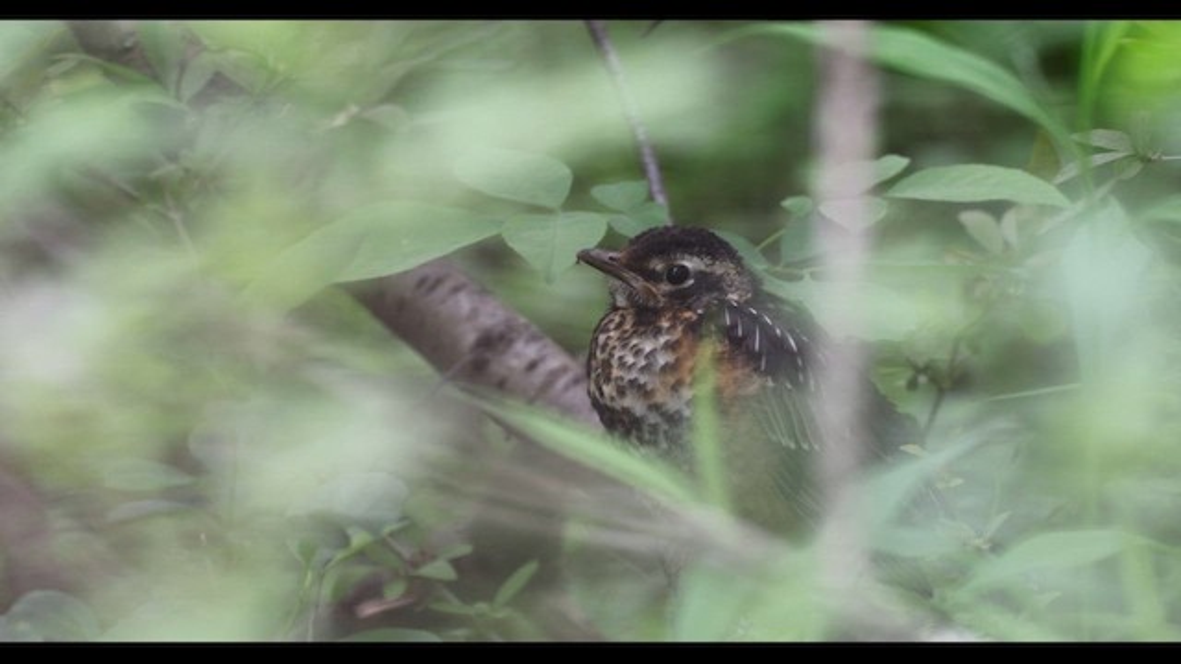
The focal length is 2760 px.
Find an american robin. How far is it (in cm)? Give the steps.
Pixel: (744, 356)
Edge pixels: (622, 249), (814, 515)
Apparent size = √((814 - 622)² + (515 - 249)²) = 328 px
Real size ≈ 9.4 cm
Distance = focal length × real size / apparent size = 2760 × 9.4 / 328 = 79.1 cm
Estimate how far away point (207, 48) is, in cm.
83.4
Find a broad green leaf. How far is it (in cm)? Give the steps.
Pixel: (934, 65)
Edge pixels: (739, 32), (1060, 124)
Apparent size = √((1060 - 739)² + (124 - 32)²) = 334 px
Real size ≈ 8.7 cm
Distance = focal length × real size / apparent size = 2760 × 8.7 / 334 = 71.9 cm
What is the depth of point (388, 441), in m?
0.781
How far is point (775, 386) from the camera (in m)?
0.791
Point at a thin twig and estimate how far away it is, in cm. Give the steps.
Pixel: (632, 113)
Edge pixels: (595, 21), (670, 222)
Apparent size = √((670 - 595)² + (222 - 21)²) = 215 px
Real size ≈ 6.2 cm
Distance = focal length × real size / apparent size = 2760 × 6.2 / 215 = 79.6 cm
